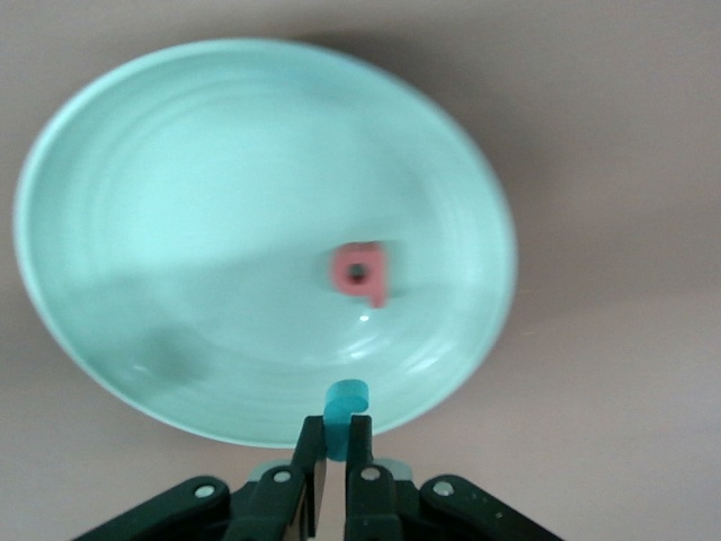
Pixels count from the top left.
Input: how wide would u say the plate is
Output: 18.9 cm.
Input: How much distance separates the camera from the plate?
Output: 17.3 cm.
